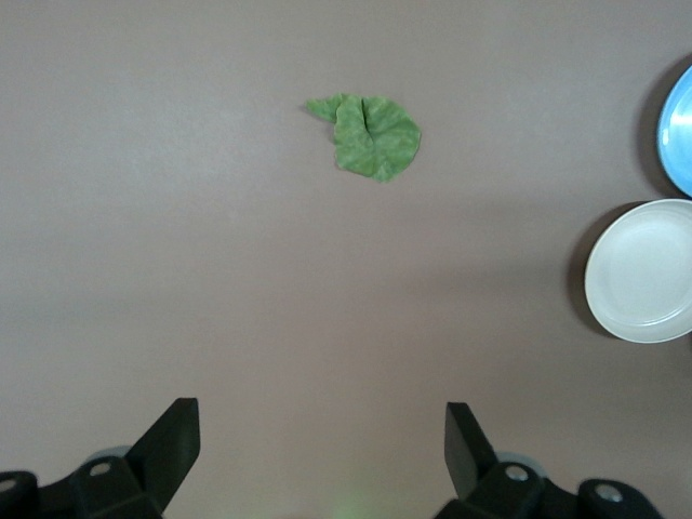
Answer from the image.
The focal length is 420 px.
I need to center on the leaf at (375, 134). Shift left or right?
Right

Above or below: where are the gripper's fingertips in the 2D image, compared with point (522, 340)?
Below

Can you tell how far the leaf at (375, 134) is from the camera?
53.3cm

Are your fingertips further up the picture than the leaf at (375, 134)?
No

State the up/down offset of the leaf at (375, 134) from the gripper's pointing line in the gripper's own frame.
Up 19.4cm

